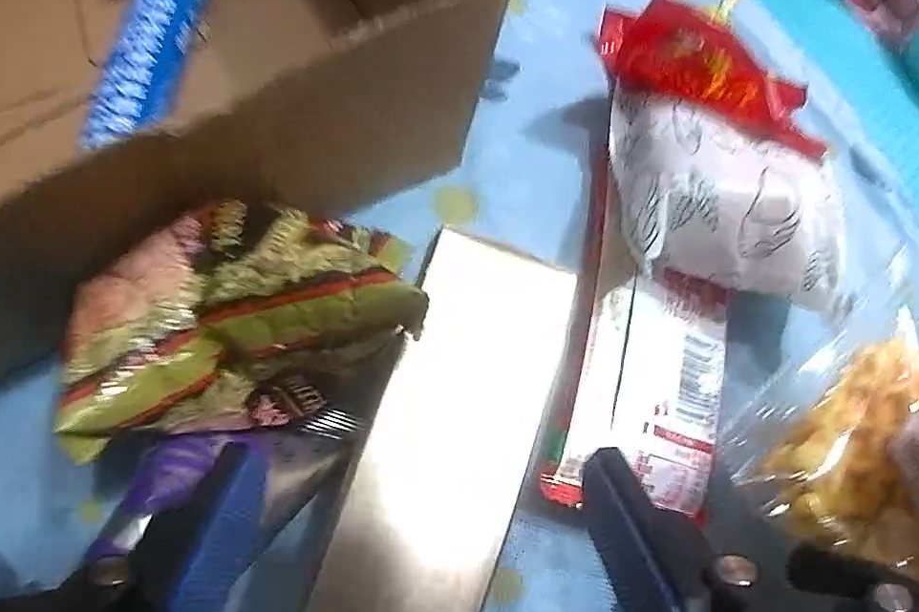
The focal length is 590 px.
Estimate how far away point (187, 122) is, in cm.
9.9
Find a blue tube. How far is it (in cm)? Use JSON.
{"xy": [152, 35], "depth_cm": 17.3}
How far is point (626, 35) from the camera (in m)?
0.182
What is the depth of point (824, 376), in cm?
13.1
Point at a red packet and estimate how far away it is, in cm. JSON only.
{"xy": [696, 64], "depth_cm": 17.4}
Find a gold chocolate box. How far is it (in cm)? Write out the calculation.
Pixel: (448, 465)
Opposite edges: (367, 435), (521, 487)
Size in pixels = √((521 − 367)² + (487 − 435)²) = 163 px
True size ≈ 3.5 cm
Distance = focal length × true size / size in pixels = 590 × 3.5 / 163 = 12.7 cm
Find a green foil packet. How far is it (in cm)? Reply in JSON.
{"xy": [228, 341], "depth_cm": 11.9}
